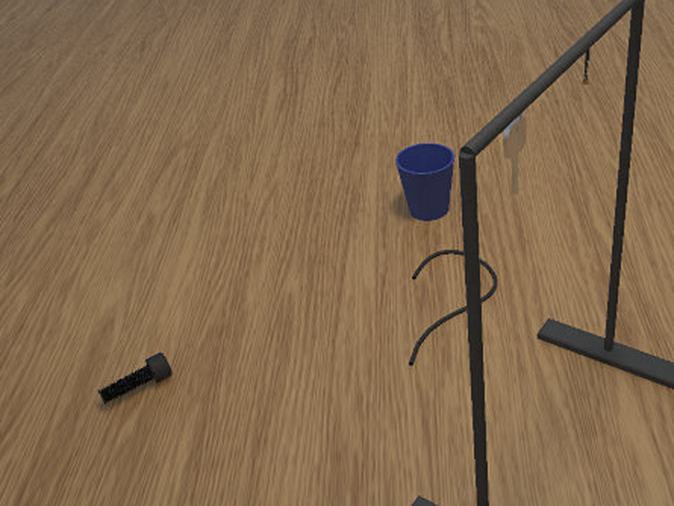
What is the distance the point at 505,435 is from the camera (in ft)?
2.75

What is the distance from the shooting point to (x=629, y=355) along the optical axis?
88.2cm

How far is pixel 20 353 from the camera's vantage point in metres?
1.04

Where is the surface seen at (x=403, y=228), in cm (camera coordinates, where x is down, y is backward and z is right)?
(-3.5, -114.5, 9.5)

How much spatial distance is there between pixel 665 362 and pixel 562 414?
13.1 centimetres

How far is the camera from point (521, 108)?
0.52 m

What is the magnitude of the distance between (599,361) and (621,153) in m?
0.27

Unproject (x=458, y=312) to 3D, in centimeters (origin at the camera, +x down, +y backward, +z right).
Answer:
(7.3, -98.5, 14.8)

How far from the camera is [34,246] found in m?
1.23

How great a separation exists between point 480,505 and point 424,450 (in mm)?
153

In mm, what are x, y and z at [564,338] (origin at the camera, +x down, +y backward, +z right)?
(97, -916, 259)

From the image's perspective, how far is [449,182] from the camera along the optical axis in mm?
1119

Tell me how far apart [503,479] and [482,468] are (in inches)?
6.03

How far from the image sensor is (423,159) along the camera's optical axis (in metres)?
1.16

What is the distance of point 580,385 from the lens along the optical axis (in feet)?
2.87

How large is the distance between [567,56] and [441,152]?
1.916 ft

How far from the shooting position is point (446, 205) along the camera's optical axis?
1143 mm
